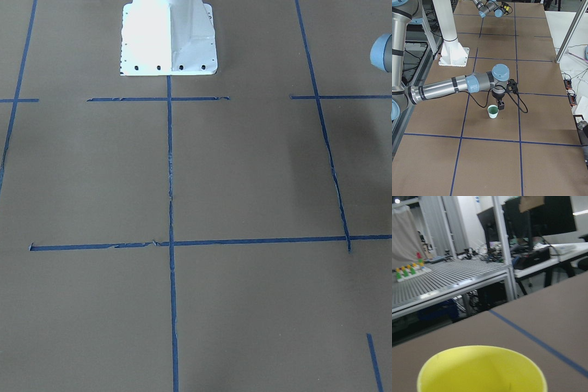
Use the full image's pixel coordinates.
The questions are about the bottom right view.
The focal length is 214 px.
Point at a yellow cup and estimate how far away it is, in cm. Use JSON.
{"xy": [481, 381], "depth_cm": 16.0}
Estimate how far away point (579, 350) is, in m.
0.347
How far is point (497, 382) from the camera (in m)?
0.157
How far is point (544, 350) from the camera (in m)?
0.374
